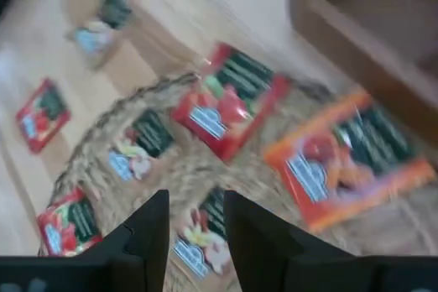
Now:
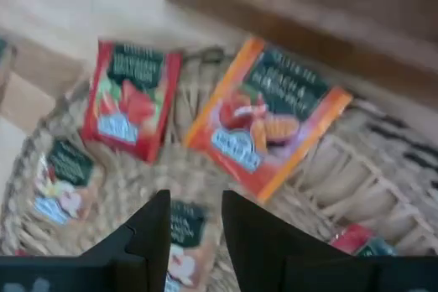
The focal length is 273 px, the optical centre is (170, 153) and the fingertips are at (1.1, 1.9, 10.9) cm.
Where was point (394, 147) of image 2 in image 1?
out of view
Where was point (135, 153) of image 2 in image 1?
[212, 147]
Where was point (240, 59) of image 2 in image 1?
[341, 106]
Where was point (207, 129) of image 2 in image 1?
[288, 152]
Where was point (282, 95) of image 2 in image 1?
[370, 149]
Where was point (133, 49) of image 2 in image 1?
[246, 61]
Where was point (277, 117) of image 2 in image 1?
[356, 164]
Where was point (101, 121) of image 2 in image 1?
[194, 109]
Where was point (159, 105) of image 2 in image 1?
[252, 116]
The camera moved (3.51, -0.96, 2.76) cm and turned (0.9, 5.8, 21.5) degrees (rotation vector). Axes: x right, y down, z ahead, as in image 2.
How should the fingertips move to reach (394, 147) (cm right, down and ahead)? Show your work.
Same point in image 1: out of view, so can't triangulate
Depth ≈ 14.2 cm
Right of the camera = (x − centre x) × depth ÷ focal length = (394 − 170) × 14.2 ÷ 273 = 11.7 cm
Down from the camera = (y − centre y) × depth ÷ focal length = (147 − 153) × 14.2 ÷ 273 = -0.3 cm
From the fingertips = (right, down, depth) − fingertips = (11.7, -0.3, 14.2) − (1.1, 1.9, 10.9) = (10.6, -2.2, 3.3) cm
Would the fingertips close on that exact spot? no
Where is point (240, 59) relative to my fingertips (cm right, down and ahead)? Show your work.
Same point in image 1: (341, 106)
Lens distortion: small
Corrected for the turn = (341, 106) rotated by (-0.9, -5.8, -21.5) degrees = (279, 61)
Shift in x = 279 − 240 = 39 px
Pixels from centre = 279 − 170 = 109 px
Depth = (focal length × move right − pixels from centre × move ahead) ÷ shift = (273 × 3.51 − 109 × 2.76) ÷ 39 = (958.23 − 300.84) ÷ 39 = 657.39 ÷ 39 = 16.9 cm
Right of the camera = (x − centre x) × depth ÷ focal length = (240 − 170) × 16.9 ÷ 273 = 4.3 cm
Down from the camera = (y − centre y) × depth ÷ focal length = (59 − 153) × 16.9 ÷ 273 = -5.8 cm
From the fingertips = (right, down, depth) − fingertips = (4.3, -5.8, 16.9) − (1.1, 1.9, 10.9) = (3.2, -7.7, 6.0) cm
Would the fingertips close on that exact spot? no
